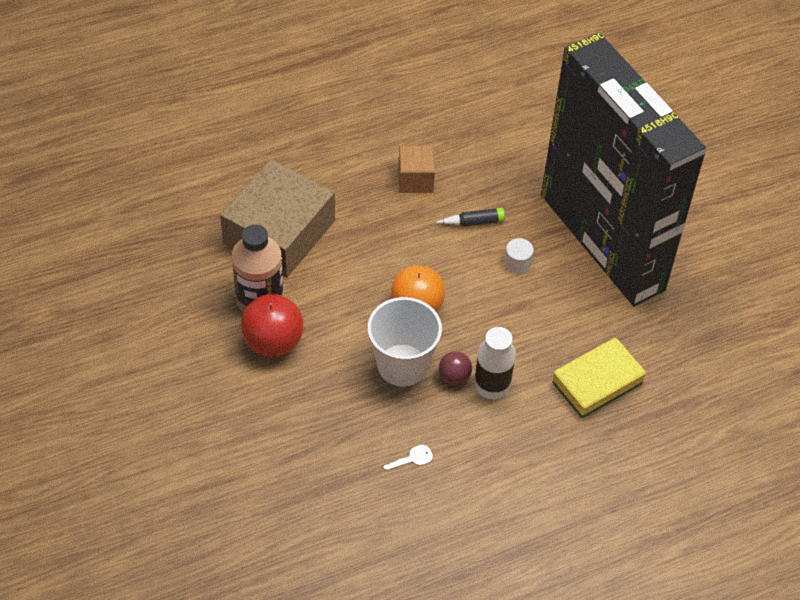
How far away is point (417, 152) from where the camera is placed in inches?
79.49

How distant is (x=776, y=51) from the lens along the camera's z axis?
2202 millimetres

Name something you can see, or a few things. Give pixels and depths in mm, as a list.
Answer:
- box (281, 212): 1937 mm
- sponge (598, 377): 1852 mm

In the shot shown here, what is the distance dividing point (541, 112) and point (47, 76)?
2.195ft

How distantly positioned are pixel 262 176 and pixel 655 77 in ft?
1.898

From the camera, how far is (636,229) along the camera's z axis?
185.1 centimetres

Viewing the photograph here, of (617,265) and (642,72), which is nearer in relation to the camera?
(617,265)

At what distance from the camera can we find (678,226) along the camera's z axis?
184.4cm

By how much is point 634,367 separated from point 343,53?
633 millimetres

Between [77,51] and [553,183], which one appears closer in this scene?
[553,183]

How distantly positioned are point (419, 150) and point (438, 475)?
1.476 ft

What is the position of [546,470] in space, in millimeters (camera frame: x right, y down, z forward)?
(168, 195, 1808)

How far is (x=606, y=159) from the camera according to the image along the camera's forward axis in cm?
184.4

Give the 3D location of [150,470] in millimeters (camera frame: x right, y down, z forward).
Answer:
(-283, 194, 1793)

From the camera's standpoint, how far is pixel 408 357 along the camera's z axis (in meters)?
1.796

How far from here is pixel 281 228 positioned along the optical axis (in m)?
1.923

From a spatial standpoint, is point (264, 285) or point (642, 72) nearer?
point (264, 285)

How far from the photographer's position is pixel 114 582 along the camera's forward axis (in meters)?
1.713
